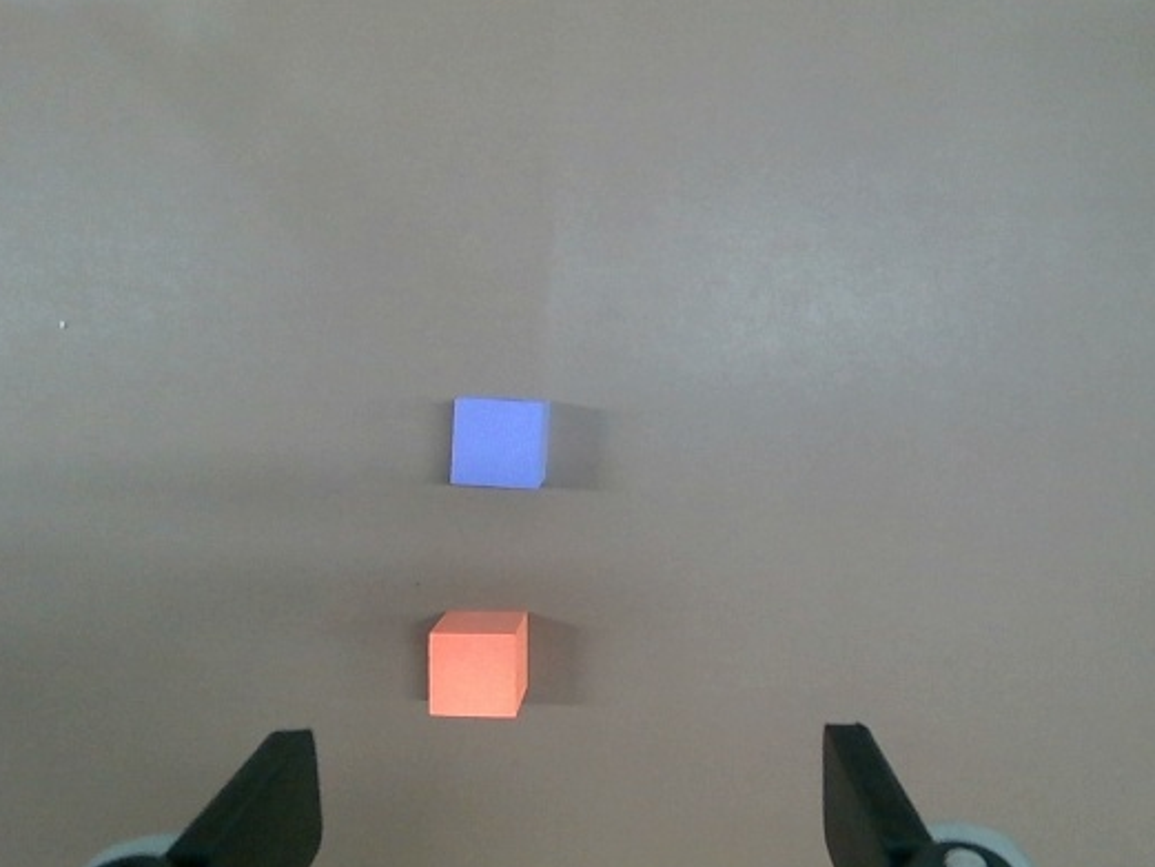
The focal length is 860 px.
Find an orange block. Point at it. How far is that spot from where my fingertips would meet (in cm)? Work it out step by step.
Where the fingertips would meet: pixel (572, 741), depth: about 16.4 cm
Orange block: pixel (477, 646), depth: about 60.3 cm
Forward = object depth - fingertip depth = 60.3 - 16.4 = 43.9 cm
Right of the fingertips: about -9.5 cm
Down from the fingertips: about 9.3 cm
Straight-line distance = sqrt(forward^2 + right^2 + down^2) = sqrt(43.9^2 + (-9.5)^2 + 9.3^2) = 45.9 cm
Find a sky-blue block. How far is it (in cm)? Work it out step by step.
Pixel: (502, 435)
Edges: (452, 440), (545, 445)
Span in pixels = sqrt((545 - 452)^2 + (445 - 440)^2) = 93 px
Actual span: about 6.4 cm
Depth = focal length * actual span / span in pixels = 860 * 6.4 / 93 = 59.2 cm
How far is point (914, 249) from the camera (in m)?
0.635
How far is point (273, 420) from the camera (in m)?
0.653
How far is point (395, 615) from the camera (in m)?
0.663
